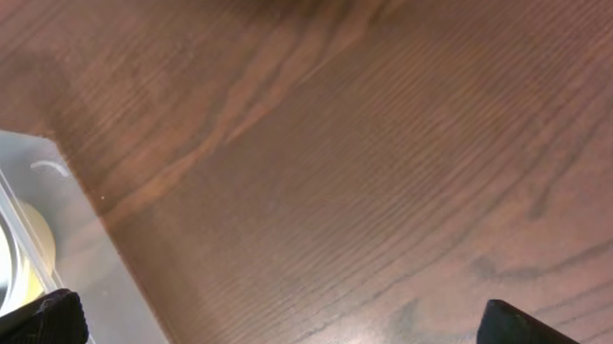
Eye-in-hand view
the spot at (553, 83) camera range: 29.3 centimetres
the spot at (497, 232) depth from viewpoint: 30.0 centimetres
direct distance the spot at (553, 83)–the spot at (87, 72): 36.6 centimetres
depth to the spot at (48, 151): 35.5 centimetres
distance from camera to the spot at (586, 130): 29.0 centimetres
